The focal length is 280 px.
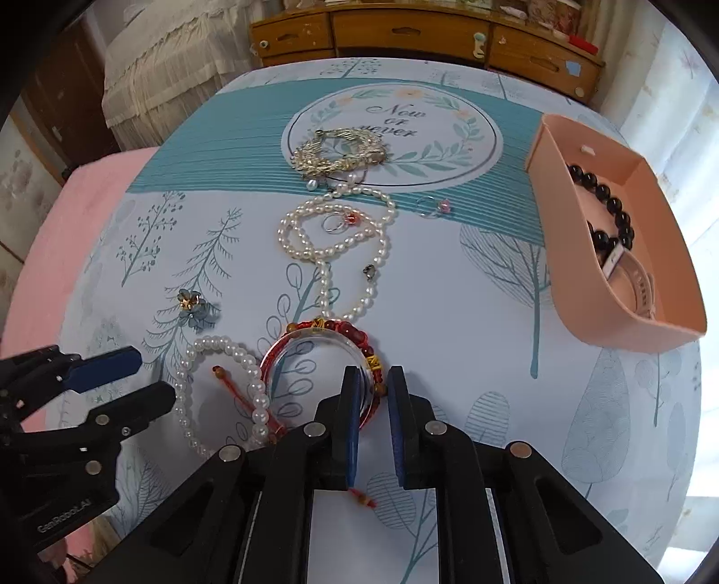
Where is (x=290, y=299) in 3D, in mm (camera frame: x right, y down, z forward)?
(-46, -5, 152)

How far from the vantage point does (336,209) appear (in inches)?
6.74

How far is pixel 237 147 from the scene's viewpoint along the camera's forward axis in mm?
220

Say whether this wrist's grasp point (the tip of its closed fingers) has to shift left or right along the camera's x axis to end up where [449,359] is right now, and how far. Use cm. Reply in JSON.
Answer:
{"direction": "right", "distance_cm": 3.8}

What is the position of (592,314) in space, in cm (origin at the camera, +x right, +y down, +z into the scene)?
(11.5, 0.3, 10.9)

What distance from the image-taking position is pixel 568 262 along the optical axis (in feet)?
0.405

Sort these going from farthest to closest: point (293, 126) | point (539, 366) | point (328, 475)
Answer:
point (293, 126), point (539, 366), point (328, 475)

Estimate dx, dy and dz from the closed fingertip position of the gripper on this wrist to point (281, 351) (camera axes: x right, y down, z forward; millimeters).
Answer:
(-49, -14, 10)

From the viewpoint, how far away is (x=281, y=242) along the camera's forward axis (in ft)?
0.537

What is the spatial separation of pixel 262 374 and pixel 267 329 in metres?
0.026

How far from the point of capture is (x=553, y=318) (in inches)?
5.34

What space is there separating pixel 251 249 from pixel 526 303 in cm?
17.4

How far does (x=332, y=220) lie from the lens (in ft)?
0.560

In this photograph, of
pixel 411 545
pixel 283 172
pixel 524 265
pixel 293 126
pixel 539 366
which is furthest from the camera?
pixel 293 126

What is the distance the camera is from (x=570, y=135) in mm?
154

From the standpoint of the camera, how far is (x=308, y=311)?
0.148 meters

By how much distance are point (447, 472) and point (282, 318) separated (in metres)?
0.117

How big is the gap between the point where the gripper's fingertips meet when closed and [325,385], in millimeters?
24

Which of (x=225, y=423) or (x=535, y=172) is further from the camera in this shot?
(x=535, y=172)

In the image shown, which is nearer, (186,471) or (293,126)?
(186,471)

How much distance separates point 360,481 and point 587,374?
139 millimetres

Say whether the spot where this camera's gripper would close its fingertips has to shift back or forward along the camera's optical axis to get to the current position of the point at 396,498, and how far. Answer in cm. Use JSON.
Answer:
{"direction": "back", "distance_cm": 1.9}

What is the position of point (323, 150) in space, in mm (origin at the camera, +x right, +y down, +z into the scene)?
(-40, -132, 200)

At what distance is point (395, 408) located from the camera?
93mm

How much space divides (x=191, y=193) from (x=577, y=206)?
0.978ft

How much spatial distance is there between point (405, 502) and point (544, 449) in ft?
0.253

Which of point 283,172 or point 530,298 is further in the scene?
point 283,172
